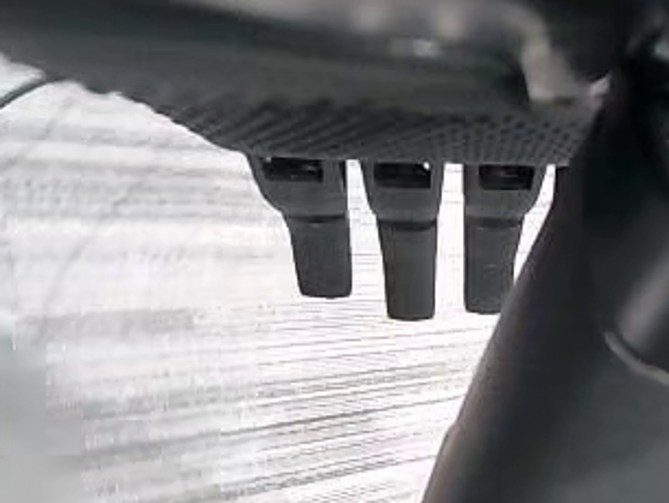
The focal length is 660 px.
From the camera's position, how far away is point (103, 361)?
0.609 meters

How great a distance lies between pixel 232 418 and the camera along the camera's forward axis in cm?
63.7

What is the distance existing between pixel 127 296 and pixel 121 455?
0.457 ft

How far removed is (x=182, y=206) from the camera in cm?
66.1

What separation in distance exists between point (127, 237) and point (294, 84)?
599mm

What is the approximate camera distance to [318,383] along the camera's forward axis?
26.61 inches

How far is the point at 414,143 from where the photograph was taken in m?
0.077

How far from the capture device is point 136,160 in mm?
653

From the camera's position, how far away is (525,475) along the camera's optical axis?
0.055 m

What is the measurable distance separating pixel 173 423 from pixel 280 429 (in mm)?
99

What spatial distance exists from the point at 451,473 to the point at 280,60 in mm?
40

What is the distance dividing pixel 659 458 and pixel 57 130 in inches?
25.46

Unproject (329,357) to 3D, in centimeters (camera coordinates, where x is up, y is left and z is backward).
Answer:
(-10.9, 0.6, -68.5)

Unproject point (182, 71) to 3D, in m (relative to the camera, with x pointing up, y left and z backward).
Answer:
(0.015, 0.012, -0.064)

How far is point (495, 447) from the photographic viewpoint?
0.187 ft

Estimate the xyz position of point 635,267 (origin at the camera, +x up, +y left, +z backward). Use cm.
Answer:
(-0.1, -2.3, -4.9)

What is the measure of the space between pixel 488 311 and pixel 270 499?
1.727 feet

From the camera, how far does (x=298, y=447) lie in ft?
2.152
